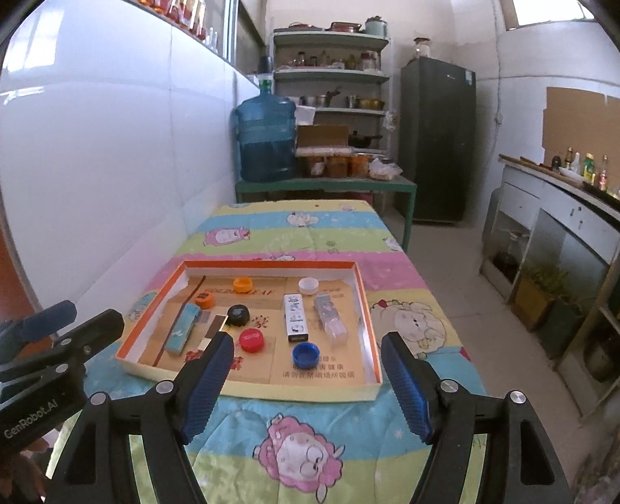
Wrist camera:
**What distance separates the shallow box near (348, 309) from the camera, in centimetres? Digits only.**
34.1

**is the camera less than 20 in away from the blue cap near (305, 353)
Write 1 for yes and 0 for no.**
1

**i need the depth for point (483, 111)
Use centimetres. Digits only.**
160.5

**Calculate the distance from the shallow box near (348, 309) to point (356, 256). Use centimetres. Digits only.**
16.5

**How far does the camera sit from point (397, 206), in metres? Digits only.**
2.285

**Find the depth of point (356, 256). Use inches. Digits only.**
19.1

